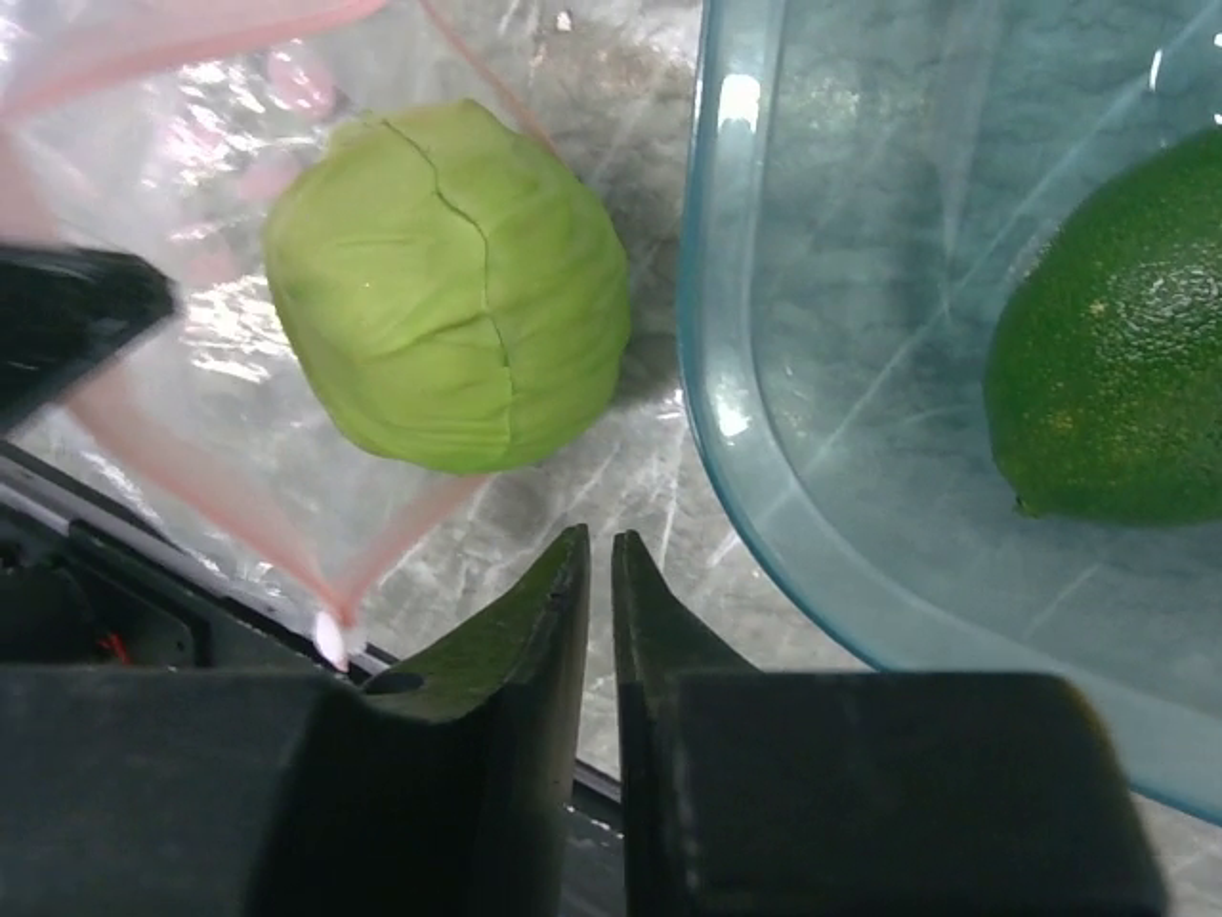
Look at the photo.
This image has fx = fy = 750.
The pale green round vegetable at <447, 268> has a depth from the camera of 17 cm.
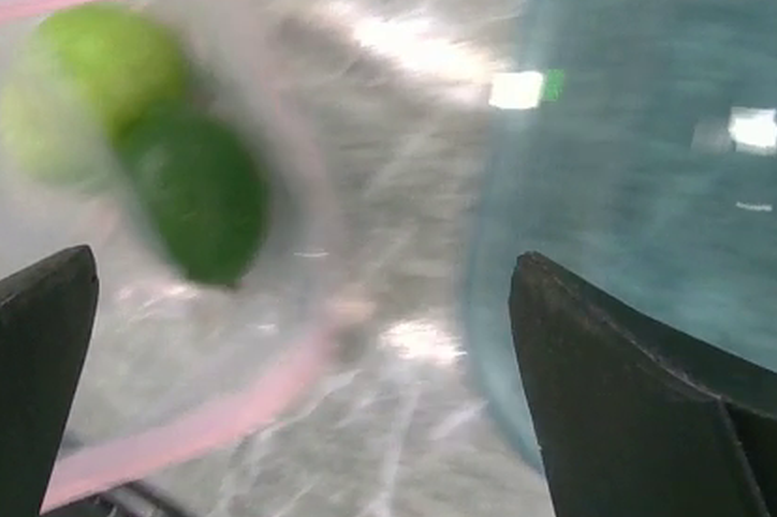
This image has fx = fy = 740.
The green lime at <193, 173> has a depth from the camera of 33 cm.
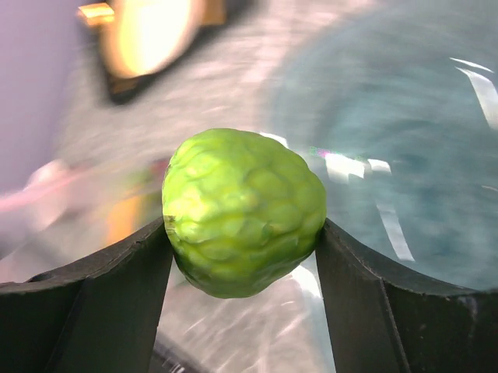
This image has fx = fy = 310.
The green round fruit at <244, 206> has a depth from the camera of 11 cm.
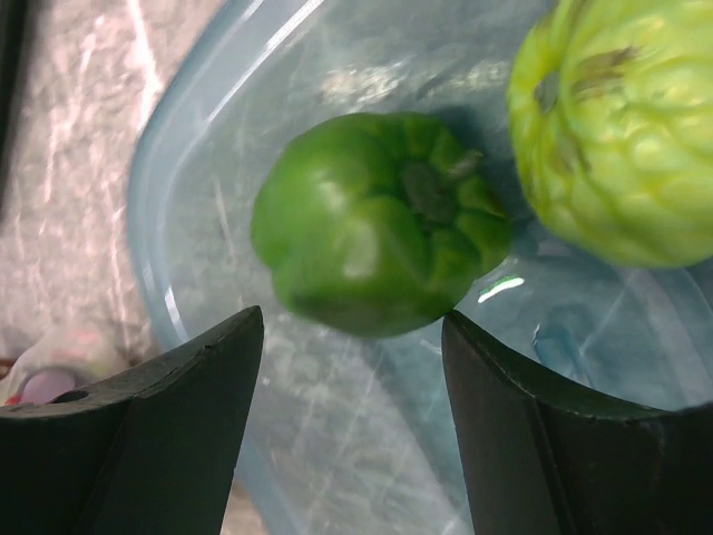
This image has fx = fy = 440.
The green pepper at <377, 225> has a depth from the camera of 12 cm.
